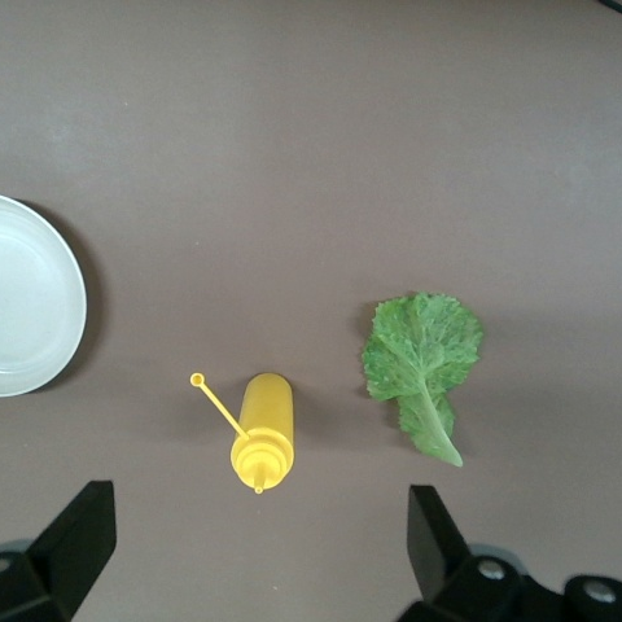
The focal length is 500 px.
Prompt: After turning this image 90 degrees to the left, is the lettuce in the top or bottom half?
Response: top

Prompt: In pixel coordinates, is x of the yellow bottle at [262, 447] minus x of the lettuce negative or positive?
Response: negative

